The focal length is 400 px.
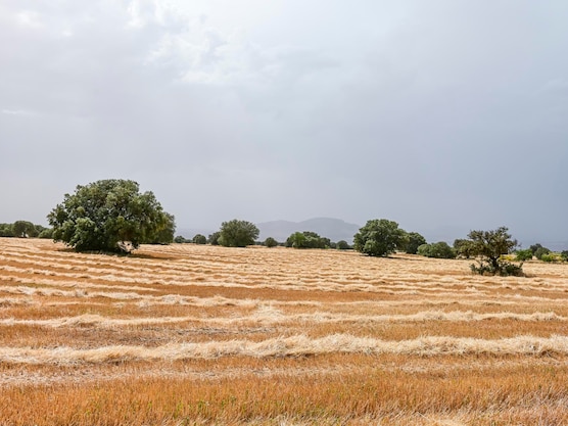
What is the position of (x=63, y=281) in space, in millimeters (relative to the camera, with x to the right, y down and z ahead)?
(-13017, 4056, 23803)

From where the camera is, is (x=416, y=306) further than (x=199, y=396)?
Yes

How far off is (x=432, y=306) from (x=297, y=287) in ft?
33.2

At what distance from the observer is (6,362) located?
305 inches

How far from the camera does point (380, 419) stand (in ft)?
18.4

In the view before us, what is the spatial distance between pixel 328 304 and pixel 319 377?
1021 centimetres

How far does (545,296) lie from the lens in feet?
79.6

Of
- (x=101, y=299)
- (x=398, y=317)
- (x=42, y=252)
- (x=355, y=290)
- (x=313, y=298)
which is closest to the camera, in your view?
(x=398, y=317)

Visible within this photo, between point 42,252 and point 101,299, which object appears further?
point 42,252

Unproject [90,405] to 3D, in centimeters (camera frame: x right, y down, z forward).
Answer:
(-261, 259, 543)

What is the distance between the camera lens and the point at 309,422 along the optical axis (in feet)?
17.7

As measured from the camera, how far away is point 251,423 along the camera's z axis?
5346mm

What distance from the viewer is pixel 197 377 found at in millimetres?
7241

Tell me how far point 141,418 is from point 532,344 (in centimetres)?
925

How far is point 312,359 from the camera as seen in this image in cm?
882

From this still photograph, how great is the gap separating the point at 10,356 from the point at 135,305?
298 inches

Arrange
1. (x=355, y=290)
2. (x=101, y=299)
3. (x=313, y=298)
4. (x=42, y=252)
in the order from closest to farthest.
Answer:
(x=101, y=299)
(x=313, y=298)
(x=355, y=290)
(x=42, y=252)

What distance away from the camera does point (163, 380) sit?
6818mm

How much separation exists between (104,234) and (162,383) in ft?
154

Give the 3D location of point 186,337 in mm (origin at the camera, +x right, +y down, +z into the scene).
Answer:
(-2511, 3210, 10387)

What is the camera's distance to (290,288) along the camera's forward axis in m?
25.4

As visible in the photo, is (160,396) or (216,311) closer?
(160,396)

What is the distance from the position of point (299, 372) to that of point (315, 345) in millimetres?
1683
